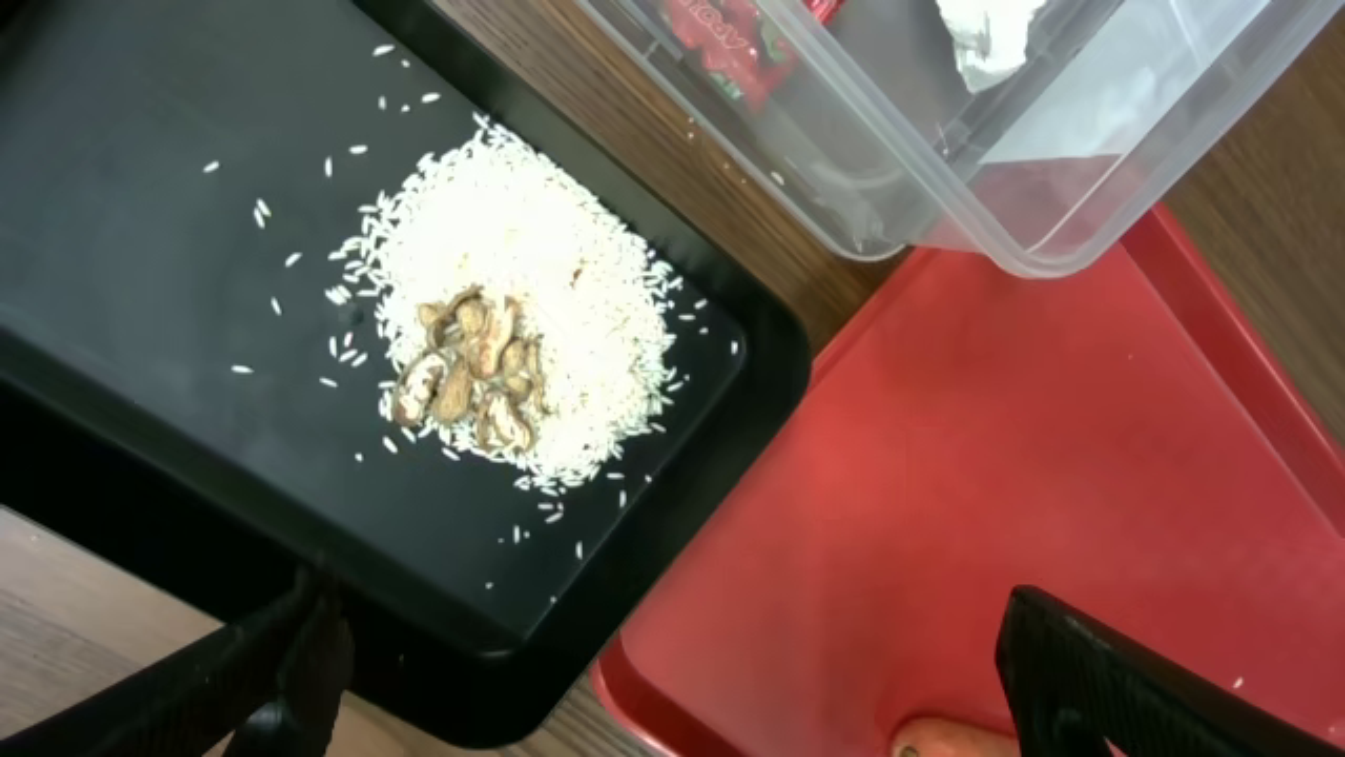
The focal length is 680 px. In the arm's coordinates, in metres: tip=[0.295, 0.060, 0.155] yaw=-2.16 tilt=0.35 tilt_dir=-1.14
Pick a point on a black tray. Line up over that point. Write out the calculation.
Black tray: pixel (156, 87)
Going straight down, the gripper lands at: (589, 405)
Error right in the picture: about -0.134 m
Error up in the picture: about 0.104 m
Picture right, in the arm's axes = (cos(yaw), sin(yaw)) = (cos(-2.16), sin(-2.16)) = (-0.556, -0.831)
Picture up, in the arm's axes = (-sin(yaw), cos(yaw)) = (0.831, -0.556)
Move = error right * picture right + error up * picture up = -0.134 * (-0.556, -0.831) + 0.104 * (0.831, -0.556) = (0.161, 0.054) m
New position = tip + move = (0.295, 0.060) + (0.161, 0.054) = (0.456, 0.114) m
Distance to move = sqrt(0.161^2 + 0.054^2) = 0.170 m
Lined up before moving (within 0.02 m)? 0.170 >= 0.02, so no
